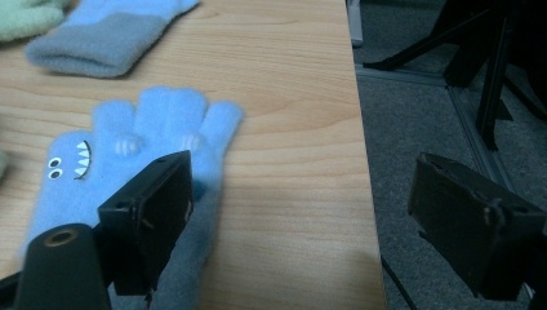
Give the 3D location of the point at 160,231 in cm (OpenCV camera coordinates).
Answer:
(-2.9, 2.0, 7.2)

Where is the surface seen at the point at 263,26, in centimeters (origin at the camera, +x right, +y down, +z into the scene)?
(-0.7, -10.1, 21.9)

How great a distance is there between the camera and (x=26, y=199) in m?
0.12

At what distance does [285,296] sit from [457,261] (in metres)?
0.06

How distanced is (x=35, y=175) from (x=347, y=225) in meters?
0.14

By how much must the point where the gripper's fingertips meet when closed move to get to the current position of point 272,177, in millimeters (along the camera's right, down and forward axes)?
(-9, 2, 21)

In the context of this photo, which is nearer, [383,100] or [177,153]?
[177,153]

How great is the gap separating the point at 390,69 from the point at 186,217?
4.207 feet

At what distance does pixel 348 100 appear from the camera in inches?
6.72

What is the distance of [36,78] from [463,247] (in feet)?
0.75

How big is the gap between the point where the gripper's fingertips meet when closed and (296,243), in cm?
2.8

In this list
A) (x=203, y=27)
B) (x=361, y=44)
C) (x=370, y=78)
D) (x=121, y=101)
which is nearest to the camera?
(x=121, y=101)

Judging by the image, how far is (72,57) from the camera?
16.0cm

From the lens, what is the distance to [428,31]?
1463 mm

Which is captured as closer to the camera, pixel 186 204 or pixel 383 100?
pixel 186 204

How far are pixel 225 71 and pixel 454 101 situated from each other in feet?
4.03

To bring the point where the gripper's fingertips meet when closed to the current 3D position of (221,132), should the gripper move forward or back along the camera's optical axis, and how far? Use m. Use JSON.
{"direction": "forward", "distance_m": 0.027}

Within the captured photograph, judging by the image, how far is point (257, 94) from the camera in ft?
0.56

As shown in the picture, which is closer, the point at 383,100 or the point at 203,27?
the point at 203,27

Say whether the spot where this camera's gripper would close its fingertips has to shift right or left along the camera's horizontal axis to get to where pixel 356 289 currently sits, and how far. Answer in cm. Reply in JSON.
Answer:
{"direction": "right", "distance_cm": 2.3}

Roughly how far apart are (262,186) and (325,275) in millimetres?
47

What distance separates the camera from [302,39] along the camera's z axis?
210 millimetres

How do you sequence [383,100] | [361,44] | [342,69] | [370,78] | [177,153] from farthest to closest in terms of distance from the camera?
1. [361,44]
2. [370,78]
3. [383,100]
4. [342,69]
5. [177,153]

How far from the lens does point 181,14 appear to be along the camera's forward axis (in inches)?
8.81

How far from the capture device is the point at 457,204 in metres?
0.07

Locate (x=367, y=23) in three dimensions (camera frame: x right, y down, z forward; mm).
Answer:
(498, -693, 1465)

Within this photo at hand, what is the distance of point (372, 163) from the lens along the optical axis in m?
0.92
